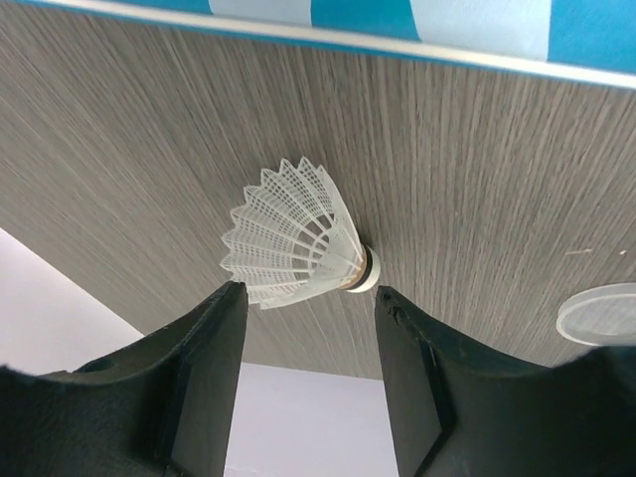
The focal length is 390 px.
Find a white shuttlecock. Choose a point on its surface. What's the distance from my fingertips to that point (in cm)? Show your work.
Where the fingertips would meet: pixel (310, 288), depth ≈ 14.9 cm
White shuttlecock: pixel (296, 248), depth ≈ 18.4 cm
Ahead = object depth - fingertip depth = 18.4 - 14.9 = 3.5 cm
Right of the fingertips ≈ -0.7 cm
Down from the fingertips ≈ -1.4 cm
Distance = sqrt(ahead^2 + right^2 + down^2) = sqrt(3.5^2 + (-0.7)^2 + (-1.4)^2) = 3.8 cm
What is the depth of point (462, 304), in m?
0.245
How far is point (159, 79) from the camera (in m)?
0.148
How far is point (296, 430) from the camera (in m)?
0.459
